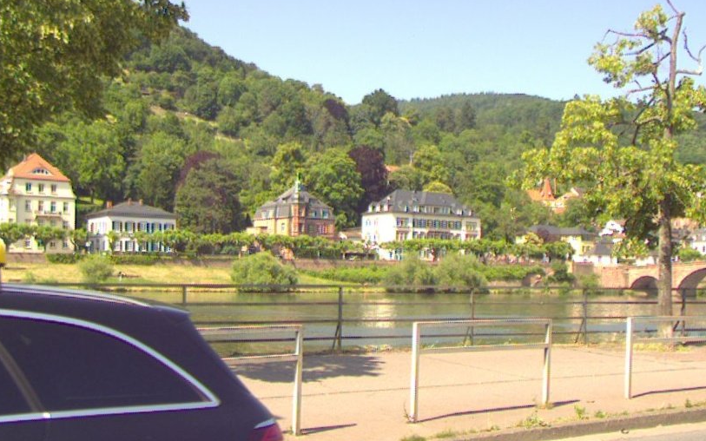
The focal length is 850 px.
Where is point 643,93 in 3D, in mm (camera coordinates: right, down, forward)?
(5549, -2323, 17400)

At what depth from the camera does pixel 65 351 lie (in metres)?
2.83

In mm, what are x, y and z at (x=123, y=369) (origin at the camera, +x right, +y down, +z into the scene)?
(-868, 541, 3132)

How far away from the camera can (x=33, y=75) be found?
10916mm

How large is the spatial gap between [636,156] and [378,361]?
761cm

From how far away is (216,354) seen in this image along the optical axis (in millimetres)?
3181

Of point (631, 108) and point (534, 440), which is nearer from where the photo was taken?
point (534, 440)

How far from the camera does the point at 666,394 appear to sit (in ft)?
34.1

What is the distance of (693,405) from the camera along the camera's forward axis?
1010 cm

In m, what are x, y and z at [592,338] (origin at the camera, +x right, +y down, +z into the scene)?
(4.42, 2.13, 16.41)

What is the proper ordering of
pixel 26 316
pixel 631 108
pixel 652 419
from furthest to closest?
pixel 631 108, pixel 652 419, pixel 26 316

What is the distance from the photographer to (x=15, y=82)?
8813 millimetres

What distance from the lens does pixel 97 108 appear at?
11224 mm

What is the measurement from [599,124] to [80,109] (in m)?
10.5

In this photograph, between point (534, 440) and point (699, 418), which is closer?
point (534, 440)

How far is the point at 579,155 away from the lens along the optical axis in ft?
61.0

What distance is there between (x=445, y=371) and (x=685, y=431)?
132 inches

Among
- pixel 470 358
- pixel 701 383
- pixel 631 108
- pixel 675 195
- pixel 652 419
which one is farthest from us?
pixel 631 108

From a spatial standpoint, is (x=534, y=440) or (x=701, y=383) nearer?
(x=534, y=440)

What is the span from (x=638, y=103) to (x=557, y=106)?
152cm

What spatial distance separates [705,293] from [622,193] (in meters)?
3.10

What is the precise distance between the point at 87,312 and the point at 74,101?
9.17m

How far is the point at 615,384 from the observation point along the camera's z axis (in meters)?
10.6
